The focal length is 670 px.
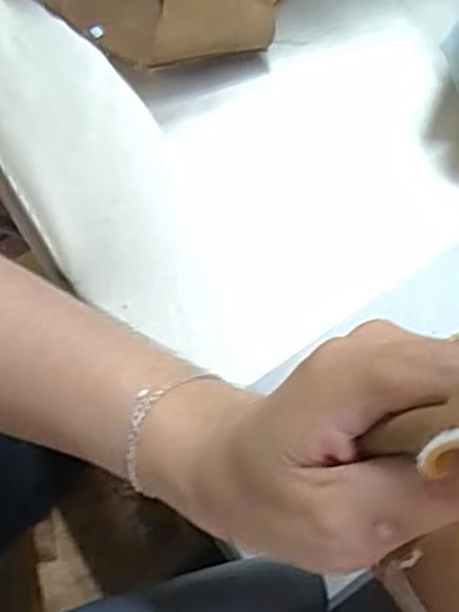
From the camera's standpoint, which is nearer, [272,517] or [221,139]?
[272,517]

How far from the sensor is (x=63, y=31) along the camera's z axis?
17.26 inches

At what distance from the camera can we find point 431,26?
0.42 meters

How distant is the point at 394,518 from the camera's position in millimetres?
164

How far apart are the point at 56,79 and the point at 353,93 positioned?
0.19 meters

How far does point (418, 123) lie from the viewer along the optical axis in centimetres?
40.6

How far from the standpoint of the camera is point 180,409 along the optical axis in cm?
24.2

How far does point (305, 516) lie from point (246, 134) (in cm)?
28.5

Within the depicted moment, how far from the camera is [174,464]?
0.23m

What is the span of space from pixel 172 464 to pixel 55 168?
0.23 meters

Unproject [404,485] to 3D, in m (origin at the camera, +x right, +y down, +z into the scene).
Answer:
(0.043, 0.043, 0.164)

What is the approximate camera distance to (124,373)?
0.26 m

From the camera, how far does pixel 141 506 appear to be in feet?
1.86

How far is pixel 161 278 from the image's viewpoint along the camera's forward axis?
0.41 meters

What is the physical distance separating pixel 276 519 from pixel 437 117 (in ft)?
1.00

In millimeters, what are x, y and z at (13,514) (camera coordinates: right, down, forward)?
(-151, 147, 529)

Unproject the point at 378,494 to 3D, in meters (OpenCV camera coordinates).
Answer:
(0.037, 0.046, 0.168)

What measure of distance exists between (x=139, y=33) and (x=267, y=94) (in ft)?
0.30

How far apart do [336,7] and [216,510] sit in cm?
34.6
